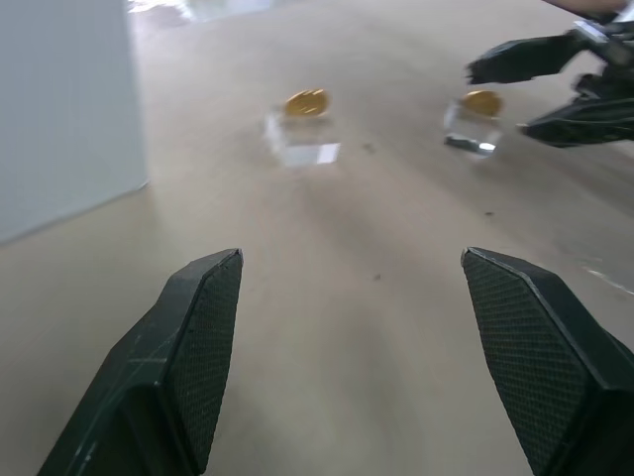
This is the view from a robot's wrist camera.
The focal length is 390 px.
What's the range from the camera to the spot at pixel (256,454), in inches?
The spot at pixel (256,454) sits about 4.1 inches away.
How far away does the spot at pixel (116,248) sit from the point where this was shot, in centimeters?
Roughly 14.1 centimeters.
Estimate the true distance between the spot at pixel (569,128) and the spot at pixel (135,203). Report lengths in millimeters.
Looks like 226 millimeters.
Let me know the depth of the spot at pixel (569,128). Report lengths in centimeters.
The spot at pixel (569,128) sits about 21.5 centimeters away.
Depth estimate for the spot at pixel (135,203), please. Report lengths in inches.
It's about 6.2 inches away.
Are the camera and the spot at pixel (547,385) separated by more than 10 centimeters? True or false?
false
